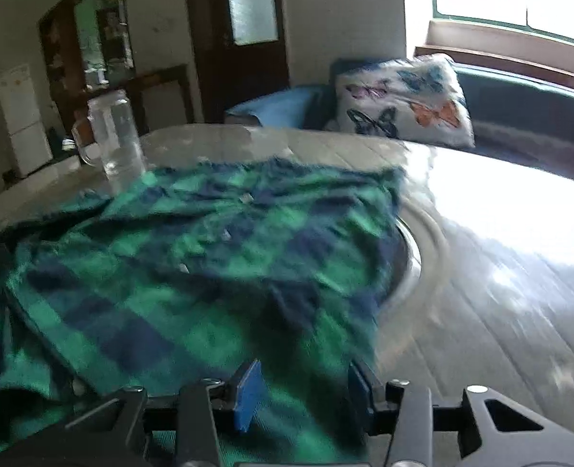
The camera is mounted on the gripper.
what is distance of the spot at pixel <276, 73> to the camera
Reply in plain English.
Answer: I'd say 2.43 meters.
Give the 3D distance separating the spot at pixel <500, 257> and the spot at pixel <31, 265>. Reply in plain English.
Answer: ~0.46 meters
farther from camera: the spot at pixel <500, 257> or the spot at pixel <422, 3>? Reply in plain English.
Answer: The spot at pixel <422, 3> is further away.
